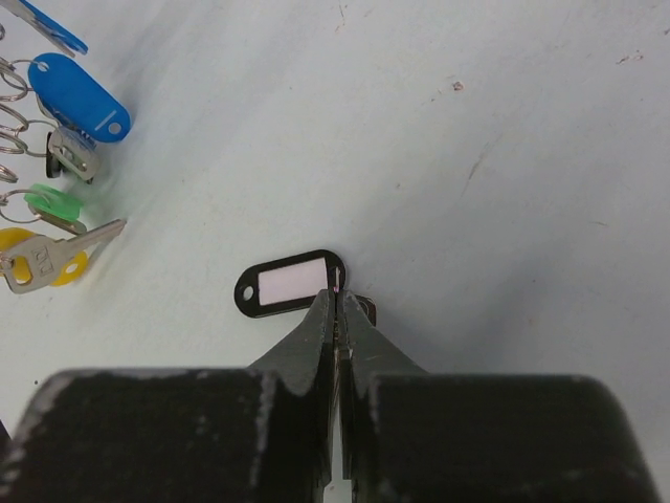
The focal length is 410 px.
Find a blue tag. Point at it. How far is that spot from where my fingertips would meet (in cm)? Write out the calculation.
Where the fingertips would meet: at (336, 300), depth ≈ 14.9 cm
Blue tag: at (66, 89), depth ≈ 19.5 cm
Ahead = object depth - fingertip depth = 19.5 - 14.9 = 4.6 cm
Right of the fingertips ≈ -13.0 cm
Down from the fingertips ≈ -9.6 cm
Distance = sqrt(ahead^2 + right^2 + down^2) = sqrt(4.6^2 + (-13.0)^2 + (-9.6)^2) = 16.8 cm
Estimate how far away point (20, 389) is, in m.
0.204
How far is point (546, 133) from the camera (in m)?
0.155
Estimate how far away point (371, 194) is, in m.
0.171
